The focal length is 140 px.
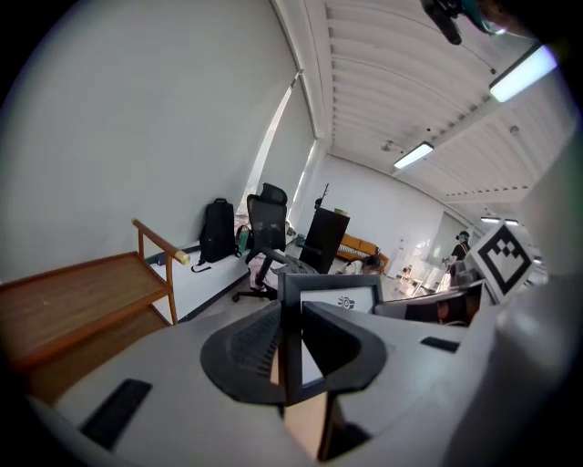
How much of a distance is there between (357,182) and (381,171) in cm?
79.3

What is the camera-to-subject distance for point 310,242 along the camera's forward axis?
146.9cm

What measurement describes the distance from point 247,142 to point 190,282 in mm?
1208

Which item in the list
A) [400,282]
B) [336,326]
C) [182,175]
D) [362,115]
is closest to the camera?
[336,326]

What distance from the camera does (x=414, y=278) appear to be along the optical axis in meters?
2.995

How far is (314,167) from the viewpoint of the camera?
295.5cm

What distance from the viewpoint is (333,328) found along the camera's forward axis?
71 mm

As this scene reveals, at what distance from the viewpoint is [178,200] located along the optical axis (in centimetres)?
71.9

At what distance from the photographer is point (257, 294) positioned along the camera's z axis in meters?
1.284

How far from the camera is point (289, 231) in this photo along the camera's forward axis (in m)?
2.780

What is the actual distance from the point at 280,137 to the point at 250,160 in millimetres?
572

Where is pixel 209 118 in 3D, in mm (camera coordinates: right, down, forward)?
(-516, -737, 645)

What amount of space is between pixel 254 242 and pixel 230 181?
0.580 meters

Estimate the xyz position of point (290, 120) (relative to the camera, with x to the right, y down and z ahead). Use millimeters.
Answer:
(-14, -1478, 1503)

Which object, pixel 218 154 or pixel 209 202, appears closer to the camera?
pixel 218 154

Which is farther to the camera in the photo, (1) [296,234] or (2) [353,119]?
(1) [296,234]

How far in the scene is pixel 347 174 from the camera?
3.687m

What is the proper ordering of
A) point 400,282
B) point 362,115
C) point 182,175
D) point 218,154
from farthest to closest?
point 400,282, point 362,115, point 218,154, point 182,175

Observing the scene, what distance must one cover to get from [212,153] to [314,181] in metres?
2.779

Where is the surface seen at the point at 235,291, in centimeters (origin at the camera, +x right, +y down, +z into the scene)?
(-58.8, 60.9, 133.4)

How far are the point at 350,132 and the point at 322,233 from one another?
2.761 m

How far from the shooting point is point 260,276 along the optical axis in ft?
3.152

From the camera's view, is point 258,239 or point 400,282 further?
point 400,282
